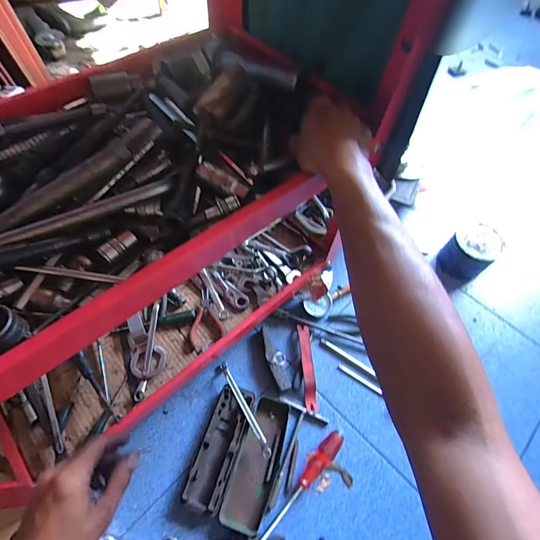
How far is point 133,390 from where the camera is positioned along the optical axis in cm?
55.5

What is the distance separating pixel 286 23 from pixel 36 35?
1.147 meters

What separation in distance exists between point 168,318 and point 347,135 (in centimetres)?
45.7

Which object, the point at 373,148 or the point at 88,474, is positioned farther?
the point at 373,148

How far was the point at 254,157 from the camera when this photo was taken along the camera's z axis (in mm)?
403

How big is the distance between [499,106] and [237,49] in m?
1.171

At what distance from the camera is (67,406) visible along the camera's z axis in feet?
1.753

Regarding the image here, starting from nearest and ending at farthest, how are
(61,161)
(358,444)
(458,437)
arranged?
(458,437), (61,161), (358,444)

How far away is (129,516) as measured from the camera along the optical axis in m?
0.523

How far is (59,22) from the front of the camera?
1.222 m

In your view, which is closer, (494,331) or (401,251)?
(401,251)

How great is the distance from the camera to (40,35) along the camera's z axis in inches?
43.65

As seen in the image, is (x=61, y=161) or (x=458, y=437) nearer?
(x=458, y=437)

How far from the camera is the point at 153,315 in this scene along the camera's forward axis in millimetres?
608

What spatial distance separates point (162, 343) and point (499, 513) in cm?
52.8

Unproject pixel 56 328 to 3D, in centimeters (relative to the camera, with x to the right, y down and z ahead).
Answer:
(-16.7, 4.5, 25.2)

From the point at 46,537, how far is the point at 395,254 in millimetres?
375

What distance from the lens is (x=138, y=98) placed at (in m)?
0.452

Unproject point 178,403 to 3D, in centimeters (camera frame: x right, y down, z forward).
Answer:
(-17.2, 25.2, 60.5)

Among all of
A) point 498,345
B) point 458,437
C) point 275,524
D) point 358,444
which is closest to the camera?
point 458,437

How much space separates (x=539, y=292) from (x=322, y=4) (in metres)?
0.767

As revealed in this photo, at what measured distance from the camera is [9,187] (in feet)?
1.126

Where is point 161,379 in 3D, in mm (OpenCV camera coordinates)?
(-190, 192, 565)
